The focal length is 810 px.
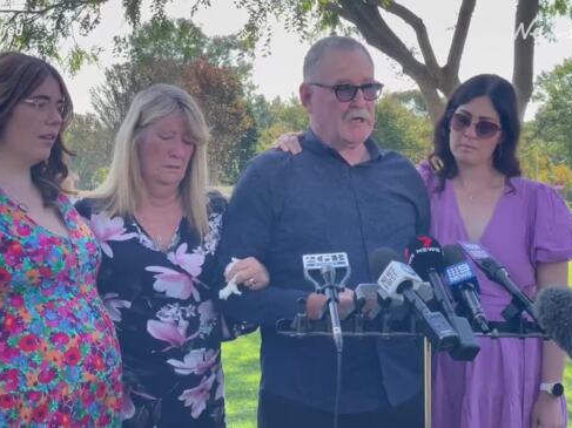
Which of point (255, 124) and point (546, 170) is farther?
point (546, 170)

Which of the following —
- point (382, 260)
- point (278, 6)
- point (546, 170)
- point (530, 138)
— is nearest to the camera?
point (382, 260)

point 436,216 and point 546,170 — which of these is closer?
point 436,216

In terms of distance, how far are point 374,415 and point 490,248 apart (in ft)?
3.09

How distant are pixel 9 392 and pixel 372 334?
1326 millimetres

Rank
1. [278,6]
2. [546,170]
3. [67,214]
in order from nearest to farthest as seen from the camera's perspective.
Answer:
[67,214] → [278,6] → [546,170]

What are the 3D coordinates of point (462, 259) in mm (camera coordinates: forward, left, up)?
(2717, -588, -153)

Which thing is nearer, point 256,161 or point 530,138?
point 256,161

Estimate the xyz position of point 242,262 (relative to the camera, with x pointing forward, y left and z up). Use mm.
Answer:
(3187, 172, -191)

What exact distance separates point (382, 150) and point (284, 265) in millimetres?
796

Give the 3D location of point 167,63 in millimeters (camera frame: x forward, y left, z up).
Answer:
(29280, 4336, 5496)

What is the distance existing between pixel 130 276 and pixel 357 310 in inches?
51.7

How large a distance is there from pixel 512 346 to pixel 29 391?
2.10 meters

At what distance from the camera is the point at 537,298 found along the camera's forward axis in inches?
101

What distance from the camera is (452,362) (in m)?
3.72

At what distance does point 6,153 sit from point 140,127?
2.34ft

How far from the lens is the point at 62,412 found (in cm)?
298

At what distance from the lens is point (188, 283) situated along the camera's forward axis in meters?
3.61

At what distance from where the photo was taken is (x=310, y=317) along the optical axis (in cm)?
271

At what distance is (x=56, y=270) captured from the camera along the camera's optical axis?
303cm

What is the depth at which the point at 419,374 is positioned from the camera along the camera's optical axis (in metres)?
3.60

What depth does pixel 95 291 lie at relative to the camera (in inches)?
131

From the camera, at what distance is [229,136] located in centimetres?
4743
